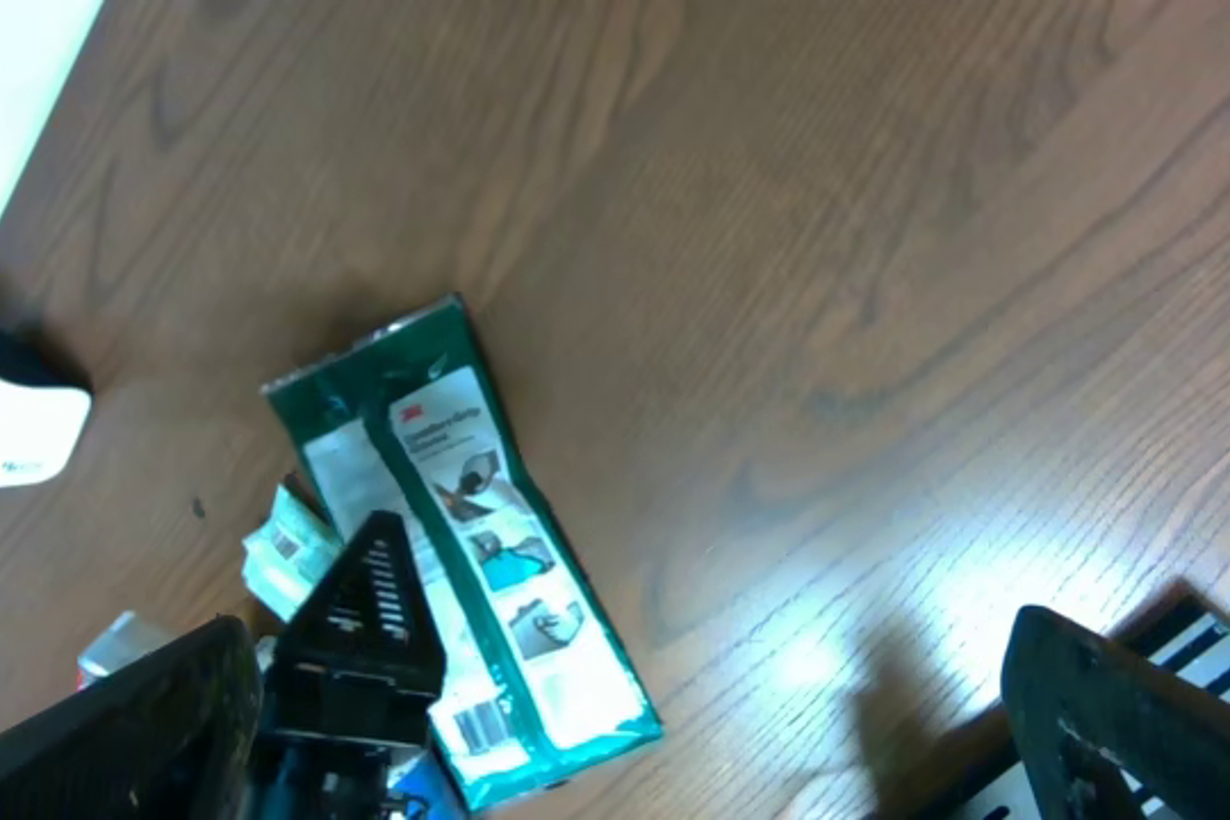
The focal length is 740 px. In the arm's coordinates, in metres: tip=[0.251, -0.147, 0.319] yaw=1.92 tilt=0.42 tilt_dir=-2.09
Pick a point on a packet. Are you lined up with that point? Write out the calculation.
Packet: at (388, 411)
Going straight down, the gripper lands at: (784, 407)
Gap right in the image ~ -0.245 m
Gap up in the image ~ -0.011 m
Image right, in the arm's axes = (cos(yaw), sin(yaw)) = (cos(1.92), sin(1.92)) = (-0.342, 0.940)
Image up, in the arm's axes = (-sin(yaw), cos(yaw)) = (-0.940, -0.342)
Move = gap right * image right + gap up * image up = -0.245 * (-0.342, 0.940) + (-0.011) * (-0.940, -0.342) = (0.094, -0.227) m
Target = tip + move = (0.251, -0.147) + (0.094, -0.227) = (0.345, -0.374) m
Distance to move = sqrt(0.094**2 + (-0.227)**2) = 0.246 m
Lined up (within 0.02 m)? 0.246 >= 0.02, so no
